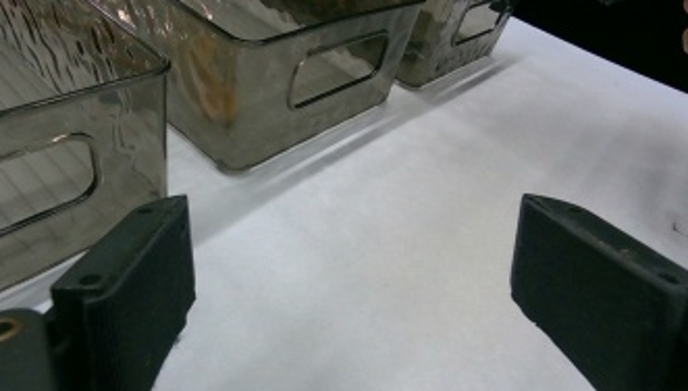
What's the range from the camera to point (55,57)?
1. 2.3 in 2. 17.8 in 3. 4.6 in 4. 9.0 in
4
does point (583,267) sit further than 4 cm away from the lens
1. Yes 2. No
1
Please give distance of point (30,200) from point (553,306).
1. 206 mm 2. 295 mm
1
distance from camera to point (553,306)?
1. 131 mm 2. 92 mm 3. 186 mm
2
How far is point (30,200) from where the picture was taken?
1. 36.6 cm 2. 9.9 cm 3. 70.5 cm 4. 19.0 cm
4
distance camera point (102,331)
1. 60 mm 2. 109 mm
1
